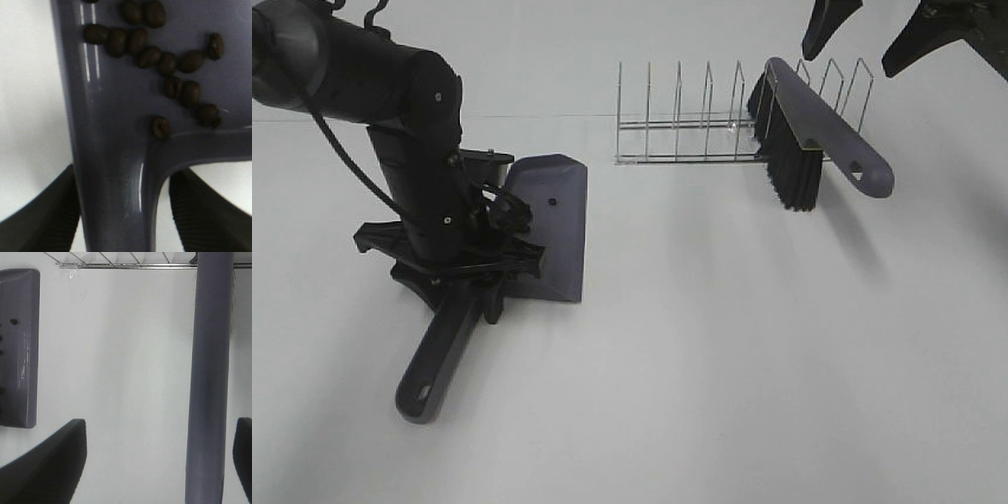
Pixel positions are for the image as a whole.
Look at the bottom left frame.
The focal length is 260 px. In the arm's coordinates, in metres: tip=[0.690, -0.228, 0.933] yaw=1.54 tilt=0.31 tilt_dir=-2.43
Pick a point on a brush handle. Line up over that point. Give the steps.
Brush handle: pixel (210, 383)
Spot straight below the gripper: (191, 372)
Offset right in the image ~ 0.022 m
Offset up in the image ~ 0.012 m (measured parallel to the ground, though from here the point appears below the landing spot)
Image right, in the arm's axes = (cos(yaw), sin(yaw)) = (cos(1.54), sin(1.54)) = (0.031, 1.000)
Image up, in the arm's axes = (-sin(yaw), cos(yaw)) = (-1.000, 0.031)
Move = offset right * image right + offset up * image up = 0.022 * (0.031, 1.000) + 0.012 * (-1.000, 0.031) = (-0.011, 0.022) m
Target = tip + move = (0.690, -0.228) + (-0.011, 0.022) = (0.679, -0.206) m
Length of the move = sqrt((-0.011)**2 + 0.022**2) = 0.025 m
Lined up already (within 0.02 m)? 0.025 >= 0.02, so no
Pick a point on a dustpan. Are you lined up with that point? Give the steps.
Dustpan: pixel (18, 330)
Spot straight below the gripper: (191, 372)
Offset right in the image ~ -0.248 m
Offset up in the image ~ 0.048 m
Image right, in the arm's axes = (cos(yaw), sin(yaw)) = (cos(1.54), sin(1.54)) = (0.031, 1.000)
Image up, in the arm's axes = (-sin(yaw), cos(yaw)) = (-1.000, 0.031)
Move = offset right * image right + offset up * image up = -0.248 * (0.031, 1.000) + 0.048 * (-1.000, 0.031) = (-0.056, -0.247) m
Target = tip + move = (0.690, -0.228) + (-0.056, -0.247) = (0.634, -0.475) m
Length of the move = sqrt((-0.056)**2 + (-0.247)**2) = 0.253 m
Lined up (within 0.02 m)? 0.253 >= 0.02, so no
